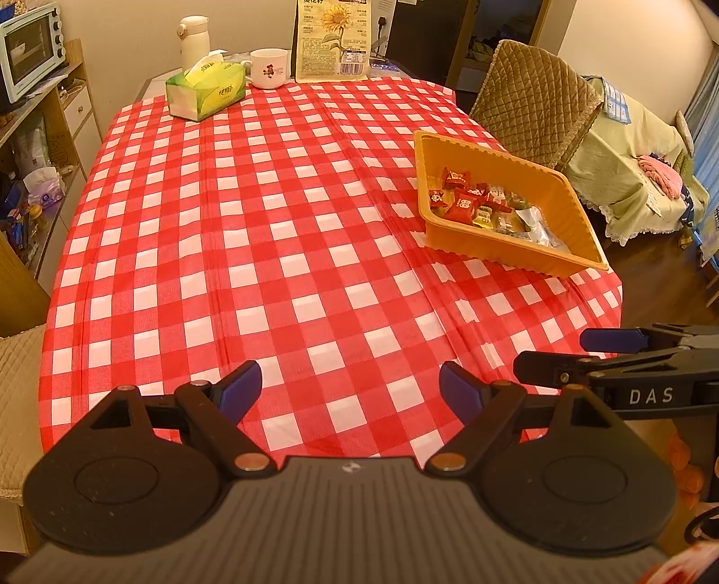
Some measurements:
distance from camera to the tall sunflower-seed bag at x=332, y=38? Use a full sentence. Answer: Relative to the camera, the tall sunflower-seed bag at x=332, y=38 sits at a depth of 64.0 cm.
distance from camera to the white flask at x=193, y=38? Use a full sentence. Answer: Relative to the camera, the white flask at x=193, y=38 sits at a depth of 50.6 cm.
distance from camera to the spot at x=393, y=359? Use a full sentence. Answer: Relative to the camera, the spot at x=393, y=359 sits at a depth of 30.6 cm.
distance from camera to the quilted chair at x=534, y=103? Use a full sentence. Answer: Relative to the camera, the quilted chair at x=534, y=103 sits at a depth of 85.4 cm.
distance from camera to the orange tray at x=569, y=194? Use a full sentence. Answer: Relative to the camera, the orange tray at x=569, y=194 sits at a depth of 43.4 cm.
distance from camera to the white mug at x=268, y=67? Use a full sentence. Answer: Relative to the camera, the white mug at x=268, y=67 sits at a depth of 59.2 cm.
